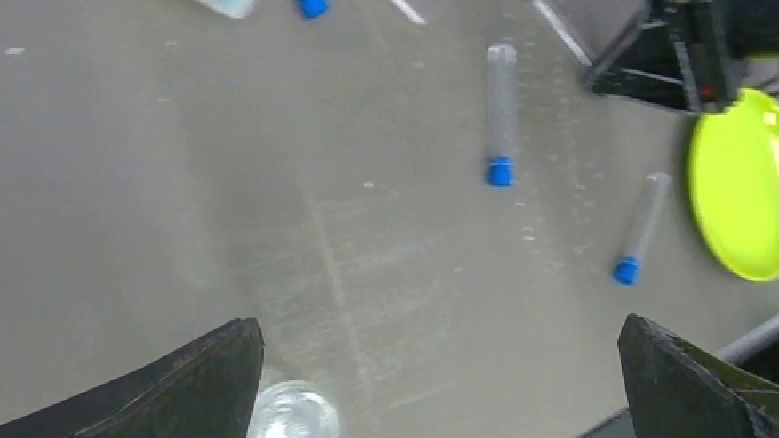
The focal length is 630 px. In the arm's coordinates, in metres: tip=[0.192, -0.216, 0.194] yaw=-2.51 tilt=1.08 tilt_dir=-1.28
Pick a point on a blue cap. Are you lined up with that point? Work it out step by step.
Blue cap: pixel (314, 3)
Going straight down, the gripper lands at: (247, 330)
Offset right in the picture ≈ 0.024 m
Offset up in the picture ≈ 0.167 m
Picture right, in the arm's axes = (cos(yaw), sin(yaw)) = (cos(-2.51), sin(-2.51)) = (-0.807, -0.590)
Picture up, in the arm's axes = (-sin(yaw), cos(yaw)) = (0.590, -0.807)
Move = offset right × picture right + offset up × picture up = 0.024 × (-0.807, -0.590) + 0.167 × (0.590, -0.807) = (0.079, -0.149) m
Goal = tip + move = (0.192, -0.216) + (0.079, -0.149) = (0.271, -0.365) m
Distance to move = √(0.079² + (-0.149)²) = 0.169 m
Lined up (within 0.02 m)? 0.169 ≥ 0.02, so no
